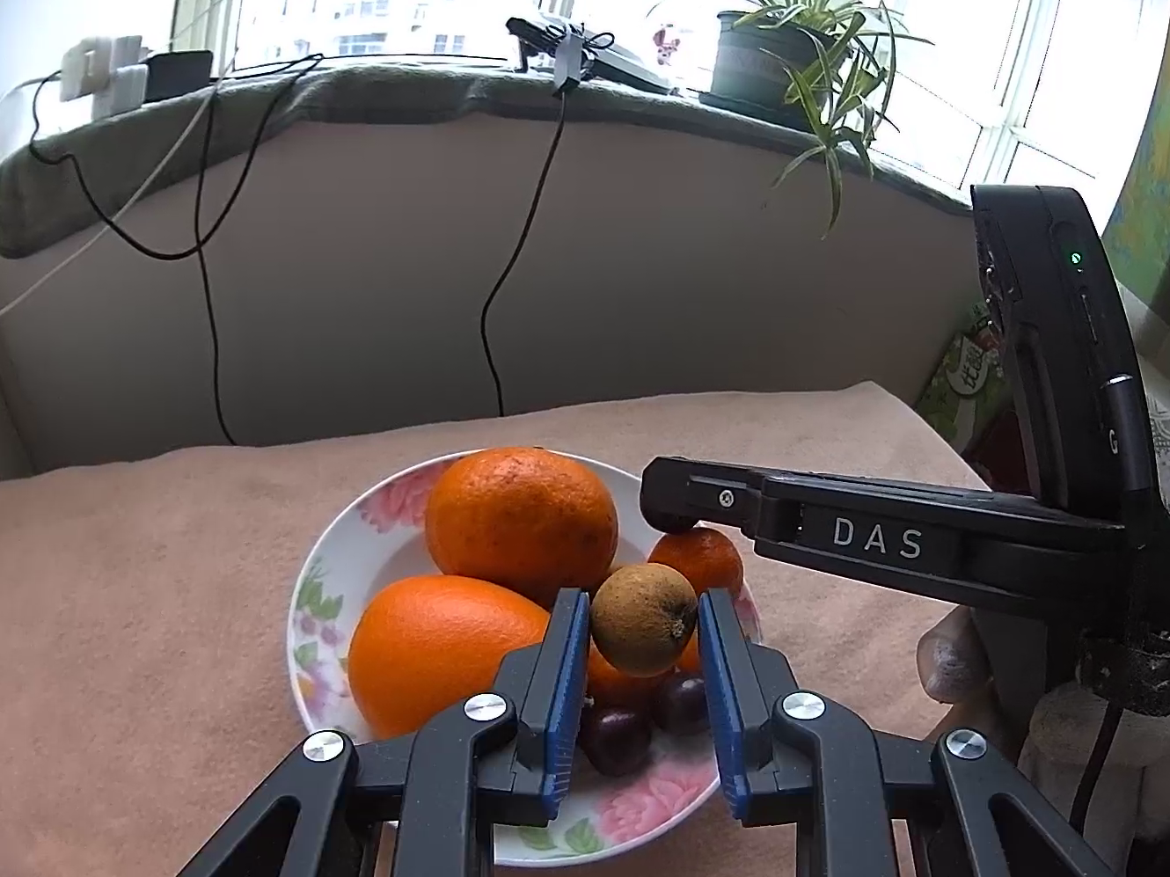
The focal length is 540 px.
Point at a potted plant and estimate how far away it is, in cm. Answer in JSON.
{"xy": [828, 84], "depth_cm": 32.2}
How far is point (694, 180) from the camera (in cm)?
41.3
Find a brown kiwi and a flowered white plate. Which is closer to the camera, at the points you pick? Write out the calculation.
Brown kiwi: at (642, 609), depth ≈ 11.5 cm
Flowered white plate: at (373, 545), depth ≈ 20.2 cm
Depths: 11.5 < 20.2
Closer: brown kiwi
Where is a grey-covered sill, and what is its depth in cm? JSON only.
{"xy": [325, 100], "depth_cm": 24.8}
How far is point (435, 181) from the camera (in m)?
0.33
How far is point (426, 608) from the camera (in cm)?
14.1
